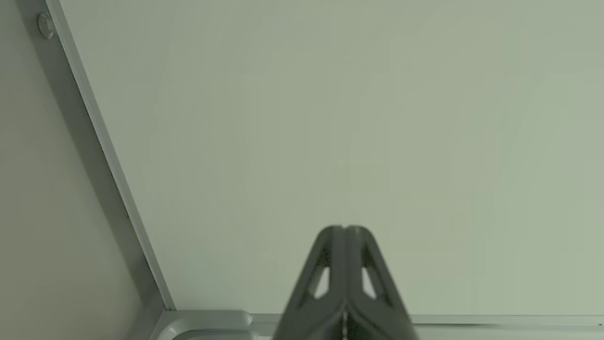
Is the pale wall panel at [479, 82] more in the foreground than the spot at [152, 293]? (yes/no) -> yes
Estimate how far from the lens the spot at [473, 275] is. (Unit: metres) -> 0.789m
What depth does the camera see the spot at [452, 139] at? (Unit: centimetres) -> 66.3cm
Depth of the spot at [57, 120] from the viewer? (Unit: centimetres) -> 75.0cm
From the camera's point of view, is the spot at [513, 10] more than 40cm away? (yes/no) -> yes
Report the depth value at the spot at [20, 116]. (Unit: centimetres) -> 67.1cm
